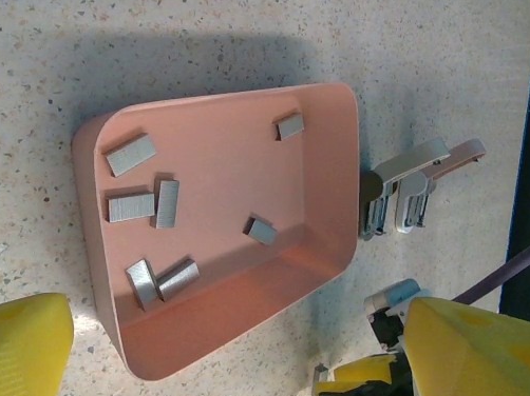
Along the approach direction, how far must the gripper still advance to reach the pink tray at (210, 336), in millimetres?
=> 86 millimetres
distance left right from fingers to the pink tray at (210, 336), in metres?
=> 0.014 metres left
